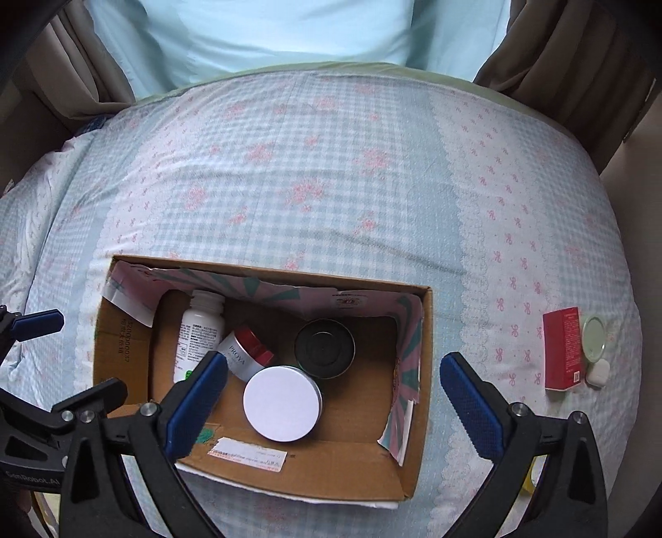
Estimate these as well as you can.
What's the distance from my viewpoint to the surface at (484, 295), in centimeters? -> 26.3 centimeters
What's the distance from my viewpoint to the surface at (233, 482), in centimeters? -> 13.7 centimeters
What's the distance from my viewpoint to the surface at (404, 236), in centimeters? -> 28.5 centimeters
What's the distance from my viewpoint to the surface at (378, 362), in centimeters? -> 24.9 centimeters
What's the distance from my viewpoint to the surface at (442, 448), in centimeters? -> 22.0 centimeters
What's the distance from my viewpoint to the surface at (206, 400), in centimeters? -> 8.5 centimeters
